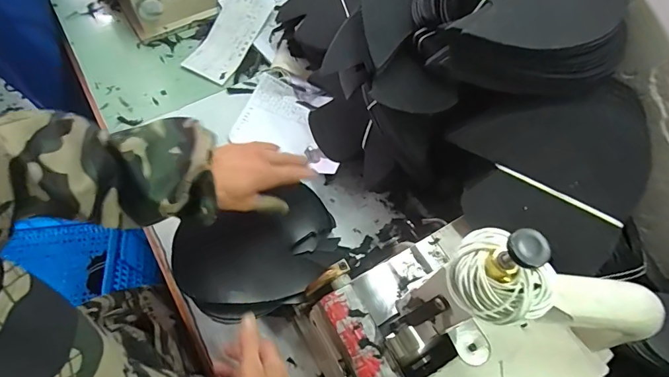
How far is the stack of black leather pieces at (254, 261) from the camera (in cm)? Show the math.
Opposite edges: (175, 282), (336, 225)
True size ≈ 21.9 cm
Size in pixels = √((336 − 175)² + (282 − 225)²) = 171 px
Focal length ≈ 400 px
Depth = focal length × true size ÷ size in pixels = 400 × 21.9 ÷ 171 = 51.2 cm
